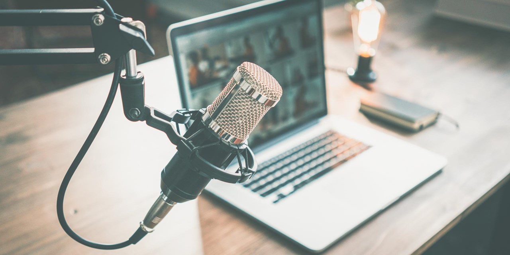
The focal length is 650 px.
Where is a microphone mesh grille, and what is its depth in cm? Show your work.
Location: (245, 103)
Opposite edges: (225, 130), (266, 71)
Size in the image = sqrt((266 - 225)^2 + (130 - 71)^2) = 72 px
True size: about 7.2 cm
Depth = focal length * true size / size in the image = 650 * 7.2 / 72 = 65.0 cm
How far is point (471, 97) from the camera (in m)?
1.254
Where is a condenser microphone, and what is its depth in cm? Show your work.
Location: (216, 142)
Opposite edges: (146, 232), (268, 73)
Size in the image = sqrt((268 - 146)^2 + (232 - 73)^2) = 200 px
True size: about 20.3 cm
Depth = focal length * true size / size in the image = 650 * 20.3 / 200 = 66.0 cm
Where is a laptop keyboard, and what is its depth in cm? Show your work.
Location: (303, 165)
Opposite edges: (251, 189), (358, 140)
Size in the image = sqrt((358 - 251)^2 + (189 - 140)^2) = 118 px
True size: about 18.4 cm
Depth = focal length * true size / size in the image = 650 * 18.4 / 118 = 101.4 cm
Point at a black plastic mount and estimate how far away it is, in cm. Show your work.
Location: (194, 150)
Opposite edges: (146, 108), (249, 178)
Size in the image = sqrt((249 - 146)^2 + (178 - 108)^2) = 125 px
True size: about 12.6 cm
Depth = focal length * true size / size in the image = 650 * 12.6 / 125 = 65.5 cm
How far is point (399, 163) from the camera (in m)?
1.023
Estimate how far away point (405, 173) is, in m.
0.997
